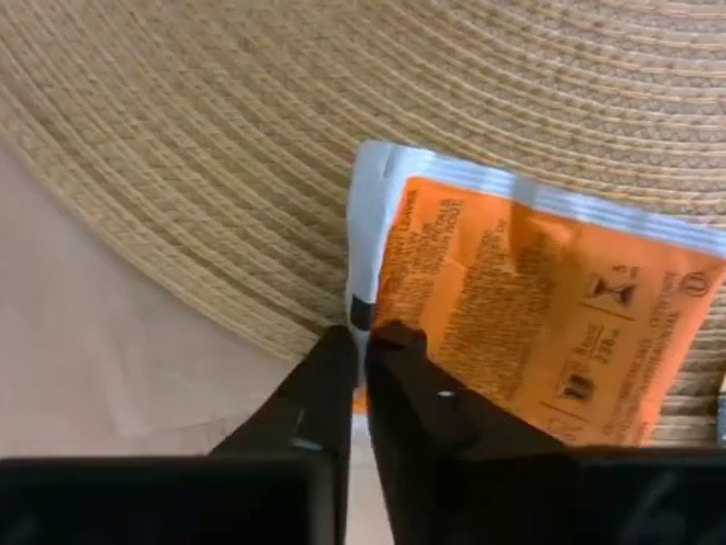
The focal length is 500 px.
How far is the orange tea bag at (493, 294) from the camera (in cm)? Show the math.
True size ~ 7.2 cm
Opposite edges: (349, 255), (687, 348)
Apparent size = sqrt((687 - 349)**2 + (348 - 255)**2) = 351 px
Depth = focal length * true size / apparent size = 500 * 7.2 / 351 = 10.3 cm
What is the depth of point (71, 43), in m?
0.098
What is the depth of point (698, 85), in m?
0.098
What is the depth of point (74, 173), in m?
0.104
